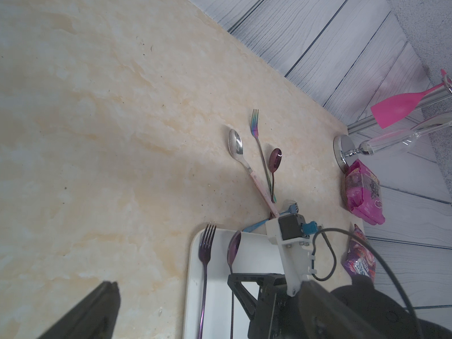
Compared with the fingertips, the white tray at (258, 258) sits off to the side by 114 mm right.
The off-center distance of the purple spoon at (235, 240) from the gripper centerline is 63 mm right.
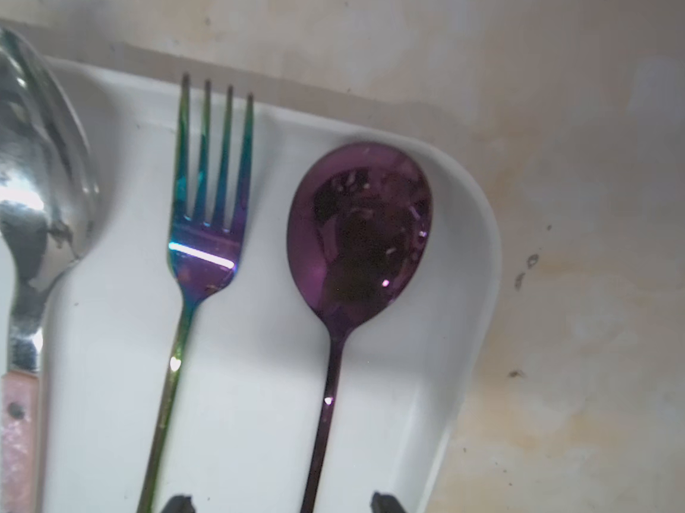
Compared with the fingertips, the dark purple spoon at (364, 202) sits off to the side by 19 mm right.
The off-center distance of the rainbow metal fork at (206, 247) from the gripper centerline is 26 mm left.
